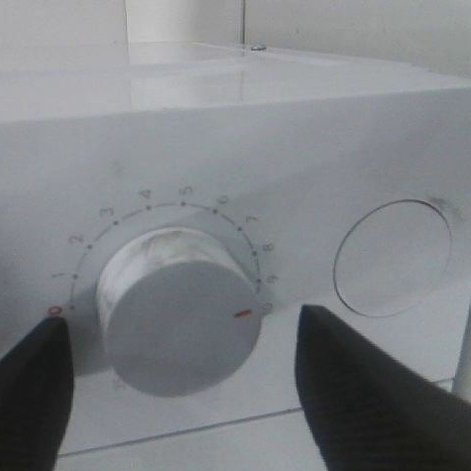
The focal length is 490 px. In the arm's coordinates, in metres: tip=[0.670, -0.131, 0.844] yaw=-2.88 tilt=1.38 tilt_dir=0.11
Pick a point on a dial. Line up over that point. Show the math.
Dial: pixel (176, 316)
Spot straight below the gripper: (172, 348)
Offset right in the image ≈ 0.007 m
Offset up in the image ≈ 0.012 m
Image right, in the arm's axes = (cos(yaw), sin(yaw)) = (cos(-2.88), sin(-2.88)) = (-0.966, -0.259)
Image up, in the arm's axes = (-sin(yaw), cos(yaw)) = (0.259, -0.966)
Move = offset right * image right + offset up * image up = 0.007 * (-0.966, -0.259) + 0.012 * (0.259, -0.966) = (-0.004, -0.013) m
Goal = tip + move = (0.670, -0.131) + (-0.004, -0.013) = (0.666, -0.144) m
Length of the move = sqrt((-0.004)^2 + (-0.013)^2) = 0.014 m
Lined up before the move (within 0.02 m)? 0.014 < 0.02, so yes
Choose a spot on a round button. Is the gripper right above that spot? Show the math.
Round button: pixel (394, 258)
Spot straight below the gripper: (172, 348)
Offset right in the image ≈ -0.006 m (measured parallel to the ground, though from here the point appears right of the landing spot)
Offset up in the image ≈ 0.018 m
Image right, in the arm's axes = (cos(yaw), sin(yaw)) = (cos(-2.88), sin(-2.88)) = (-0.966, -0.259)
Image up, in the arm's axes = (-sin(yaw), cos(yaw)) = (0.259, -0.966)
Move = offset right * image right + offset up * image up = -0.006 * (-0.966, -0.259) + 0.018 * (0.259, -0.966) = (0.010, -0.016) m
Goal = tip + move = (0.670, -0.131) + (0.010, -0.016) = (0.680, -0.147) m
Length of the move = sqrt(0.010^2 + (-0.016)^2) = 0.019 m
Lined up (within 0.02 m)? 0.019 < 0.02, so yes
